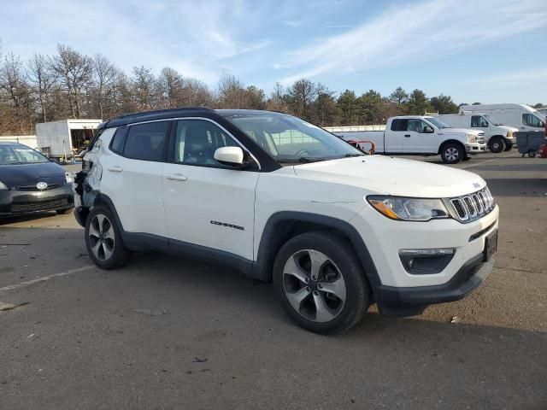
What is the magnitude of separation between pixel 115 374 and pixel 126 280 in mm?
2028

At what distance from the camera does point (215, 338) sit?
346cm

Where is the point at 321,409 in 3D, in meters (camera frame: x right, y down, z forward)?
(0.28, 1.18, 2.55)

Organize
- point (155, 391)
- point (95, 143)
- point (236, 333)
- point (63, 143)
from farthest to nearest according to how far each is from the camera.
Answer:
1. point (63, 143)
2. point (95, 143)
3. point (236, 333)
4. point (155, 391)

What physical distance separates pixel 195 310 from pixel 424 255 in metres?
2.11

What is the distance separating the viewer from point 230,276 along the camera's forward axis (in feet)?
16.2

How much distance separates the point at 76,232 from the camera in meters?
7.56

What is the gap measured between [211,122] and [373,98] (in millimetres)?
77029

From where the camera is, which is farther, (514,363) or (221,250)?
(221,250)

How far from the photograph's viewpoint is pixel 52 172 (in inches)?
351

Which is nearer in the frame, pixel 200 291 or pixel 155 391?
pixel 155 391

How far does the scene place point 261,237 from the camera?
360 cm

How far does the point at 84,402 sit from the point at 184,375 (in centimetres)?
62

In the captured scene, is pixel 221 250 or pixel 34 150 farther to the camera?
pixel 34 150

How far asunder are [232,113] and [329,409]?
2.75 metres

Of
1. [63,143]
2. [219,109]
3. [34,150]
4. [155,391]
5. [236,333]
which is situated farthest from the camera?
[63,143]

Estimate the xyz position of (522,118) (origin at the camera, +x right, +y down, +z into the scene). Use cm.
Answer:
(1378, -480, 2458)

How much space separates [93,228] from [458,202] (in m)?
4.14

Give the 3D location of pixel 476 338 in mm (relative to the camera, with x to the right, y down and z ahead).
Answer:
(1513, 997, 3312)

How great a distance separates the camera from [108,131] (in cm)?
536

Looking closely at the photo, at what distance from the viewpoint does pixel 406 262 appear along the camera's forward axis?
2.98 metres

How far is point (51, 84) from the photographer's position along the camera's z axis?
57.8 metres

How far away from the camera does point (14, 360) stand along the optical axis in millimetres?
3211
